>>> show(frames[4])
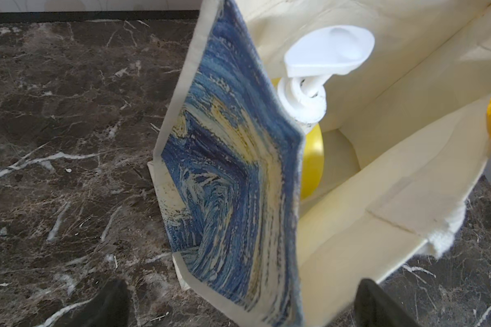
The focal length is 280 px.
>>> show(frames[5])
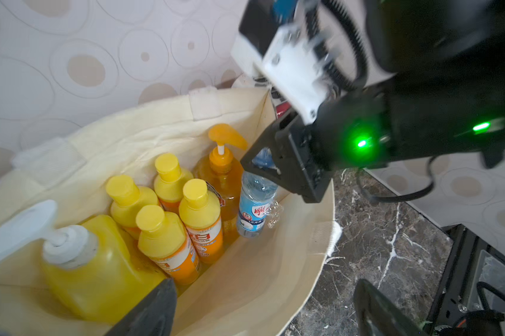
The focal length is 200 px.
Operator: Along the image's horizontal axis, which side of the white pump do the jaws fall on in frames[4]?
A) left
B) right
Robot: A
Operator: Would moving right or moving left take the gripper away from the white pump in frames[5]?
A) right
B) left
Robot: A
